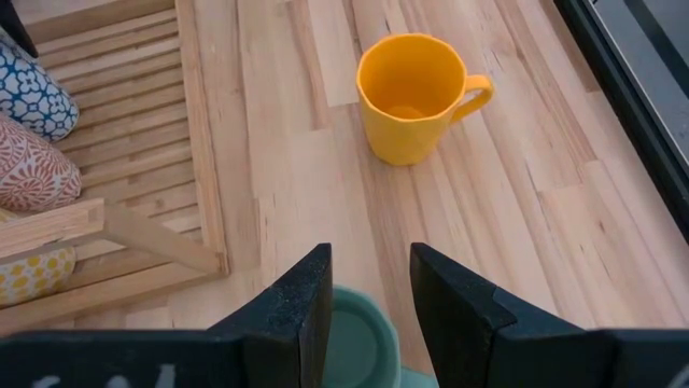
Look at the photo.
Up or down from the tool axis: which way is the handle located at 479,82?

up

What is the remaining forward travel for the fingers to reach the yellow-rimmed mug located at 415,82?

~26.2 centimeters

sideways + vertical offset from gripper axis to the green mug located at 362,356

right by 0.7 centimeters; down by 17.4 centimeters

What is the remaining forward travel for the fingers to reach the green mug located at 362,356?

~13.3 centimeters

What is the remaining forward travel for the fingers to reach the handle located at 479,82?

~21.4 centimeters

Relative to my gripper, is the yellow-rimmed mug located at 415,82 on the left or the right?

right

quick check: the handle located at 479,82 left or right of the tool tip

right

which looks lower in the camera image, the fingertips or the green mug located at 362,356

the green mug located at 362,356

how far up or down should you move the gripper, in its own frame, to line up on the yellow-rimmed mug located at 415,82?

up by 4.0 centimeters

